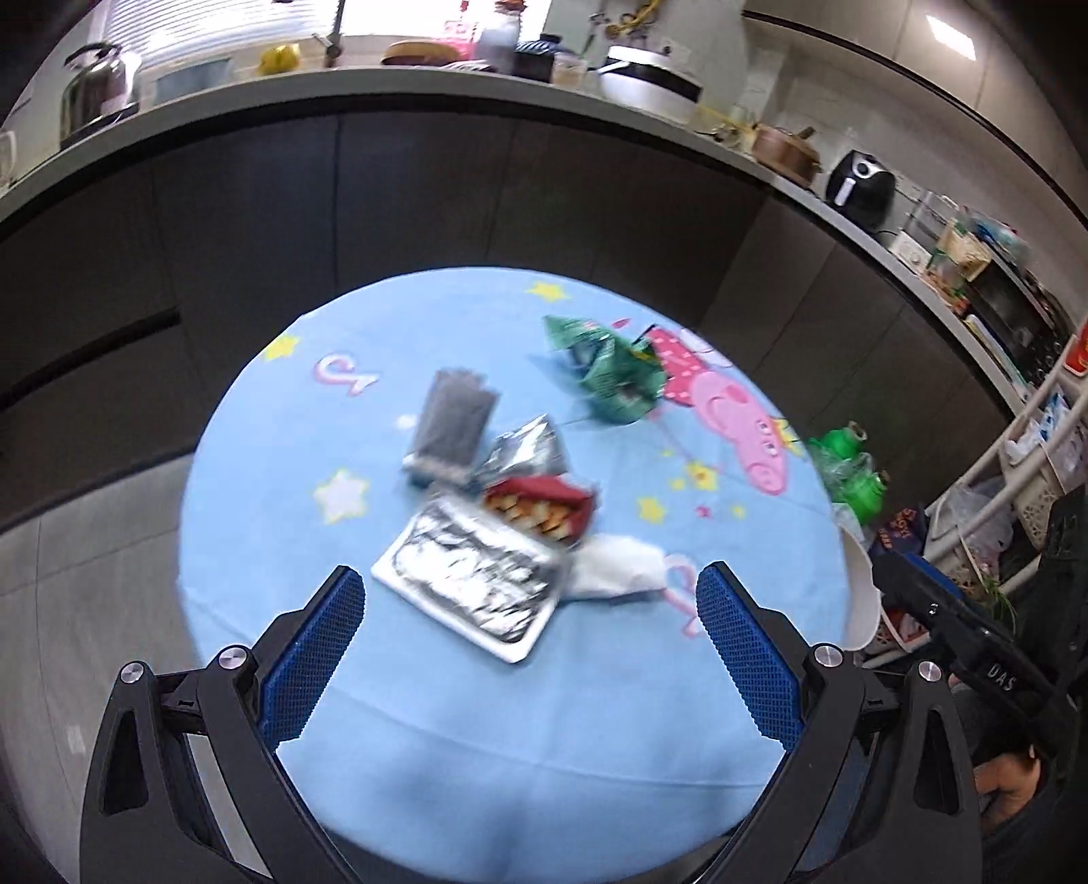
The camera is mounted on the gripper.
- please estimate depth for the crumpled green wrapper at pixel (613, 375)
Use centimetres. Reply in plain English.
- Seen from the camera, the crumpled green wrapper at pixel (613, 375) lies at a depth of 33 centimetres.
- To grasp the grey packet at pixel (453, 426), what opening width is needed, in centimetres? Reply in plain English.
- The estimated width of the grey packet at pixel (453, 426) is 4 centimetres.
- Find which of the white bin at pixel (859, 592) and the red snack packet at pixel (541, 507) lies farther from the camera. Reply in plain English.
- Checking the white bin at pixel (859, 592) against the red snack packet at pixel (541, 507), the farther from the camera turns out to be the white bin.
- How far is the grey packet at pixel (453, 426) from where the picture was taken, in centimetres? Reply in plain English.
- The depth of the grey packet at pixel (453, 426) is 24 centimetres.
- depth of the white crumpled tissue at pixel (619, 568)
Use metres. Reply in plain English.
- Looking through the camera, the white crumpled tissue at pixel (619, 568) is about 0.24 metres away.
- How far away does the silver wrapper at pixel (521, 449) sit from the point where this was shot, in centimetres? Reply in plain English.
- From where the picture was taken, the silver wrapper at pixel (521, 449) is about 24 centimetres away.
